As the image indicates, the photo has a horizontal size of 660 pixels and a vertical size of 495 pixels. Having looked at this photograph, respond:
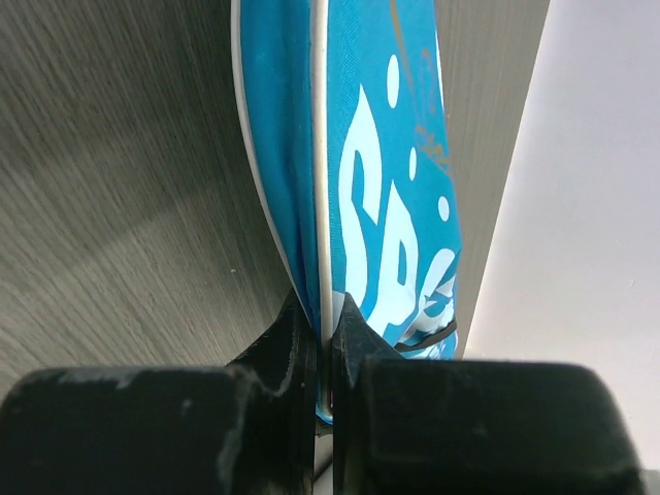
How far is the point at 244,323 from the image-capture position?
0.859 feet

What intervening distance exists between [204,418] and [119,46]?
15.5cm

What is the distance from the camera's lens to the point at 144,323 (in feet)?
0.65

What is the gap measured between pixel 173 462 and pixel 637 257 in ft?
2.43

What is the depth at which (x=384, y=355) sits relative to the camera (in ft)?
0.28

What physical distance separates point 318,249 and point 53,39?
108 mm

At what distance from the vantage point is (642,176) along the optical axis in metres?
0.53

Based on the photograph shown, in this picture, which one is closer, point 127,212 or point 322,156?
point 322,156

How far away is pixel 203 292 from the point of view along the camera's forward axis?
0.22m

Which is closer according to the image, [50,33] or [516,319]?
[50,33]

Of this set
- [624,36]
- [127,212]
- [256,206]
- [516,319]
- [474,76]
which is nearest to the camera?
[127,212]

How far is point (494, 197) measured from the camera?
63.2 centimetres

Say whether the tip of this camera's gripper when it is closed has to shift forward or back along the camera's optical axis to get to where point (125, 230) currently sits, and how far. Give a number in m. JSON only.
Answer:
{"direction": "forward", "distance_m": 0.023}

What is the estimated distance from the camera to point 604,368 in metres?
0.77

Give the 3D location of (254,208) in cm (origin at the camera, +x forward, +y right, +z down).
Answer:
(22.8, -4.3, -2.3)

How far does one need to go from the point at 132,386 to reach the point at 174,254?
0.17 m

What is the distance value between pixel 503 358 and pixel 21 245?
98.2 centimetres

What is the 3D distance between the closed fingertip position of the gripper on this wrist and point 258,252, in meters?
0.11

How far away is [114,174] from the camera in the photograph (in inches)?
6.27

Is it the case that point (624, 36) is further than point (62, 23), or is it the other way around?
point (624, 36)

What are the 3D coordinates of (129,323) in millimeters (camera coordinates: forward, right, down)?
(192, -96, 35)

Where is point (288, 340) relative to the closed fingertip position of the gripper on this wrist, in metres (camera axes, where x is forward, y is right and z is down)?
(-0.054, -0.007, 0.003)

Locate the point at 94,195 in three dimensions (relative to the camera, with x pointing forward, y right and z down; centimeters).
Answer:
(15.6, -9.2, -2.1)

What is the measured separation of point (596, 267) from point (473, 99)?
0.42m

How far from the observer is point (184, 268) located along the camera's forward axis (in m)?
0.20

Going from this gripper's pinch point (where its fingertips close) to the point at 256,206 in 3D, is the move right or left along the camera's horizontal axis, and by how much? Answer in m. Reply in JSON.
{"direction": "left", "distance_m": 0.039}

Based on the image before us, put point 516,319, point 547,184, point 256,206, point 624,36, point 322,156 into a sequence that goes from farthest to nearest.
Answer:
1. point 516,319
2. point 547,184
3. point 624,36
4. point 256,206
5. point 322,156
